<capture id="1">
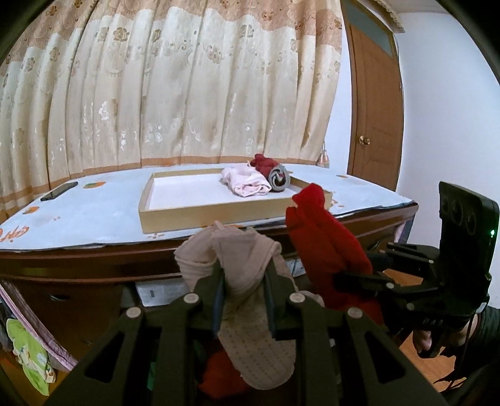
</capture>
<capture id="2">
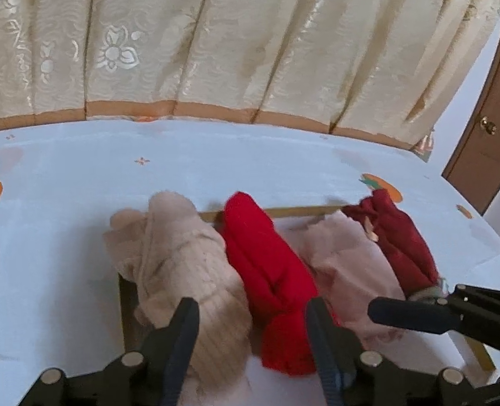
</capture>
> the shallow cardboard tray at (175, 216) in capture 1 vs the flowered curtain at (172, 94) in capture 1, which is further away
The flowered curtain is deeper.
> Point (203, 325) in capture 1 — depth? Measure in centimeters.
Around 6.7 cm.
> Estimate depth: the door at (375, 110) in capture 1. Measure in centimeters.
100.6 cm or so.
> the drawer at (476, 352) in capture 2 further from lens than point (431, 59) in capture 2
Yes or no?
No
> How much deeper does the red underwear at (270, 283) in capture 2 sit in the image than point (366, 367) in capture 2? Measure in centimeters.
It's 11.7 cm farther away.
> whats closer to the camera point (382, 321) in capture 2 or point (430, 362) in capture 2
That would be point (382, 321) in capture 2.
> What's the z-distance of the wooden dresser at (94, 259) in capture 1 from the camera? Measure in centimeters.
The depth is 16.9 cm.
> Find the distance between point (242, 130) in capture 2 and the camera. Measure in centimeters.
Point (242, 130) in capture 2 sits about 51.0 cm away.
